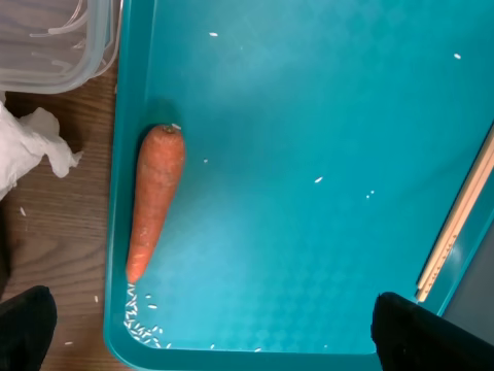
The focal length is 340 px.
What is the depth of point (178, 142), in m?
0.21
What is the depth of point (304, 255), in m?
0.28
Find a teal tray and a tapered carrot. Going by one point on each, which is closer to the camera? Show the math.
Teal tray: pixel (331, 97), depth: about 23.1 cm
Tapered carrot: pixel (163, 154), depth: about 20.7 cm
Compare the depths: 20.7 < 23.1
Closer: tapered carrot
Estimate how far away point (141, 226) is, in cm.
23.4
